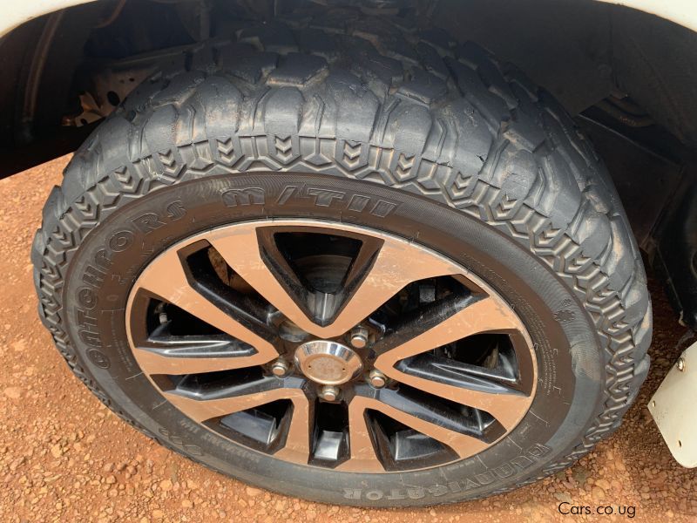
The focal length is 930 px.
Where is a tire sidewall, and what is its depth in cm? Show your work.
Location: (359, 207)
Edge pixels: (67, 273), (598, 386)
Size in the image = √((598 - 67)² + (386 - 273)²) = 543 px
Physical size ≈ 62.5 cm
Distance from the camera = focal length × physical size / size in the image = 930 × 62.5 / 543 = 107.0 cm
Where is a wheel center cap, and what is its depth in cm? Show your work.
Location: (328, 362)
Edge pixels: (295, 355), (362, 368)
Size in the image = √((362 - 295)² + (368 - 355)²) = 68 px
Physical size ≈ 8.3 cm
Distance from the camera = focal length × physical size / size in the image = 930 × 8.3 / 68 = 113.5 cm
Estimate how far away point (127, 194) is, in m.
1.011
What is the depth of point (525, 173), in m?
0.965
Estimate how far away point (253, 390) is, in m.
1.206
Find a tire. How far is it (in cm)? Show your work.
Location: (416, 188)
Edge pixels: (71, 166), (642, 284)
Size in the image = √((642 - 71)² + (284 - 166)²) = 583 px
Physical size ≈ 62.9 cm
Distance from the camera = focal length × physical size / size in the image = 930 × 62.9 / 583 = 100.3 cm
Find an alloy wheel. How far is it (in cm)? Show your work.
Location: (331, 344)
Edge pixels: (129, 306), (533, 386)
Size in the image = √((533 - 129)² + (386 - 306)²) = 412 px
Physical size ≈ 51.1 cm
Distance from the camera = focal length × physical size / size in the image = 930 × 51.1 / 412 = 115.3 cm
